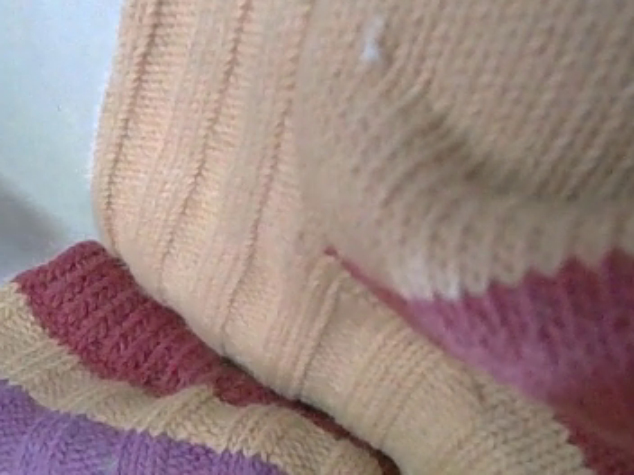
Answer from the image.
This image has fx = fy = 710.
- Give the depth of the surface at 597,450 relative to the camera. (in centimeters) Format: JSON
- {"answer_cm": 6}
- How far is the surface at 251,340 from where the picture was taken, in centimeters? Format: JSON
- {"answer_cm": 9}
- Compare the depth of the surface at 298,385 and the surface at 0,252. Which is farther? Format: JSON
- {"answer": "surface at 0,252"}
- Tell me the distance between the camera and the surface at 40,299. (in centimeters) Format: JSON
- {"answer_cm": 10}
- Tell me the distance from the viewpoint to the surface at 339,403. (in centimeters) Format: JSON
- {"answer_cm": 8}
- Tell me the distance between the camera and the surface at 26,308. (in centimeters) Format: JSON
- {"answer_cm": 10}
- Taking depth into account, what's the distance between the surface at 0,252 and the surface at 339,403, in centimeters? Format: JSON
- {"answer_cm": 11}
